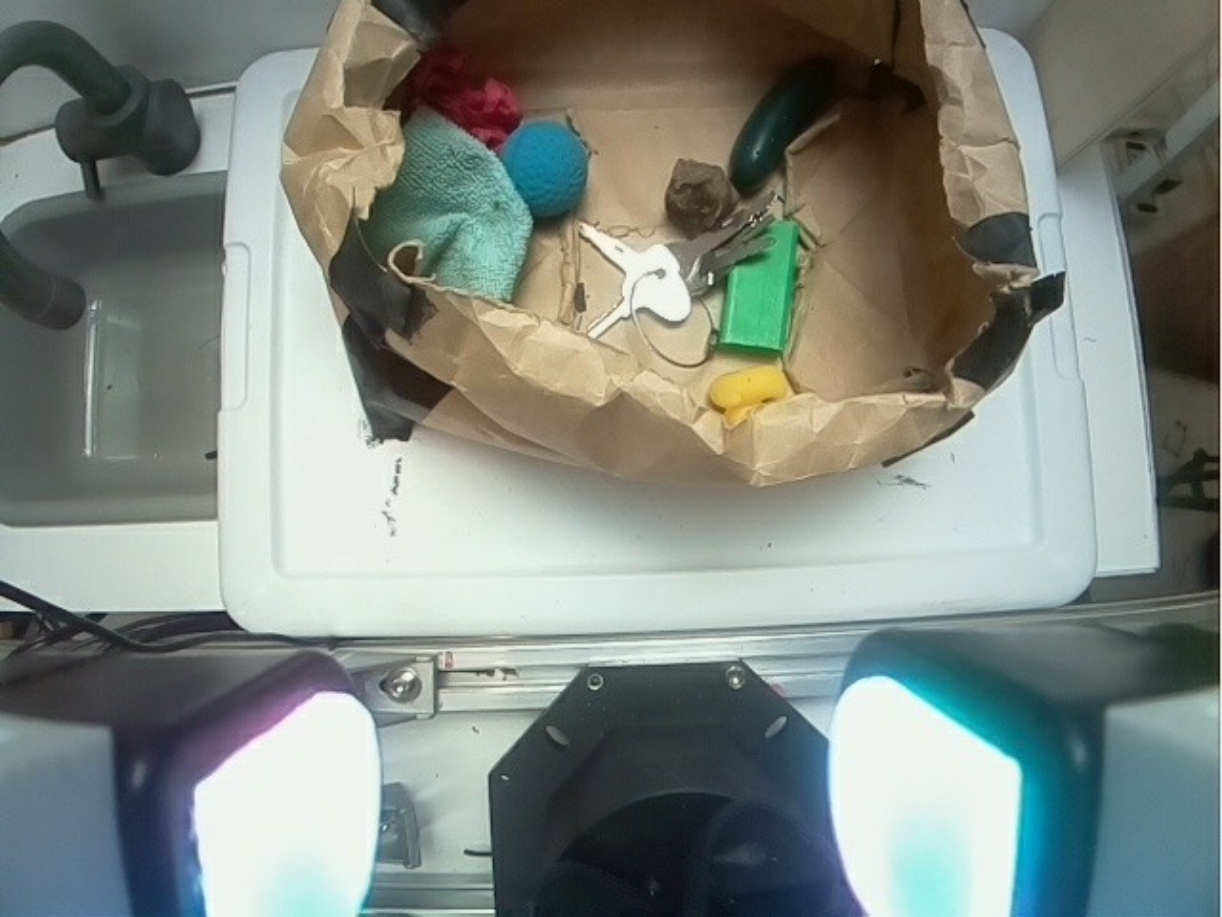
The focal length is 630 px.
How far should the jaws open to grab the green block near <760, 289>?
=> 1.3 inches.
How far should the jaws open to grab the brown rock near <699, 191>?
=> 1.2 inches.
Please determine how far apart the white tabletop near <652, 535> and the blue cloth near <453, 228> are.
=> 6.4 inches.
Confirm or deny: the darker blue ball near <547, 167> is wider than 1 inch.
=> Yes.
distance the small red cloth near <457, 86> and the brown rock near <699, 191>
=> 4.6 inches.
